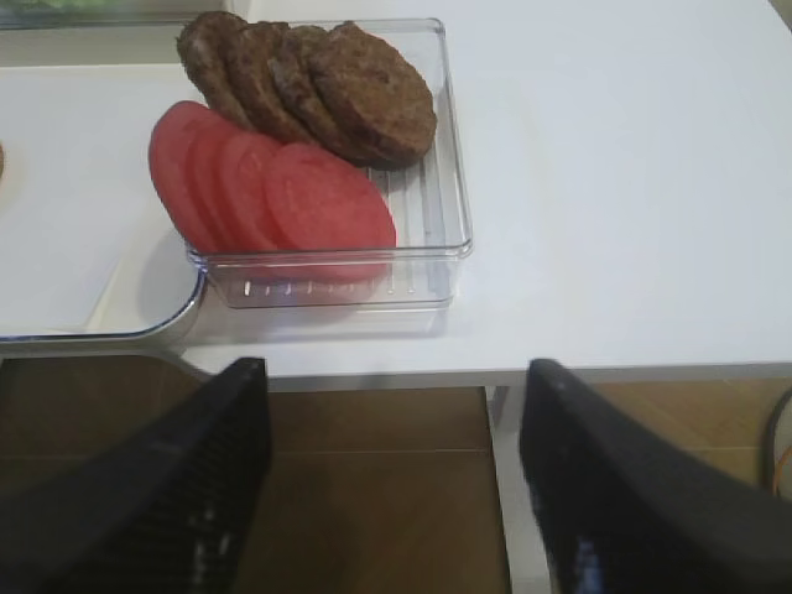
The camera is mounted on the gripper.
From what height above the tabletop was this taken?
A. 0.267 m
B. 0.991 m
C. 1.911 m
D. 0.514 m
A
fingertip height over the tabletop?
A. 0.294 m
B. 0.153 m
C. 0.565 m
B
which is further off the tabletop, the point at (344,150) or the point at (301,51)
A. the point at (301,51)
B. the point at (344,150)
A
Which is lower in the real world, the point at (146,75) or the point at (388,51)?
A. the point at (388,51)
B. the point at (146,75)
B
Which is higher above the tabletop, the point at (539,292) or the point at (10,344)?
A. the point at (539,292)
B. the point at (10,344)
B
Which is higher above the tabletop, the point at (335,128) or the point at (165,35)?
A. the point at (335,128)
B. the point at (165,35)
A
